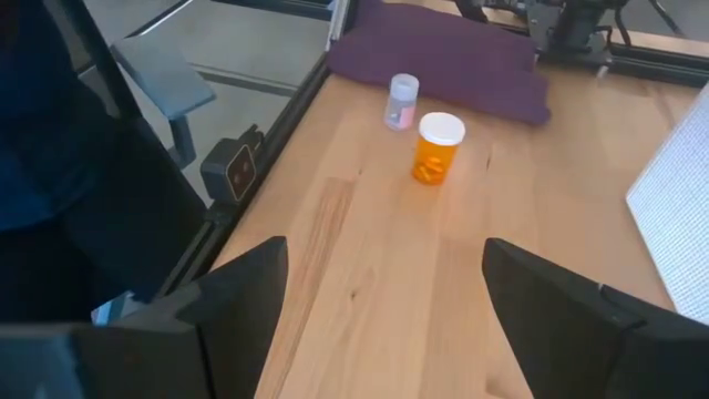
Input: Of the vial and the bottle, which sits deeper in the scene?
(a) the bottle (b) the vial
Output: (b) the vial
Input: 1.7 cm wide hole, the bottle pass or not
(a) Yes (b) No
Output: (b) No
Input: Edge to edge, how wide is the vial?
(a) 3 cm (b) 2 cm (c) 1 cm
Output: (a) 3 cm
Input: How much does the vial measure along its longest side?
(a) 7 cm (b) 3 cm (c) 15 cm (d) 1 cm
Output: (a) 7 cm
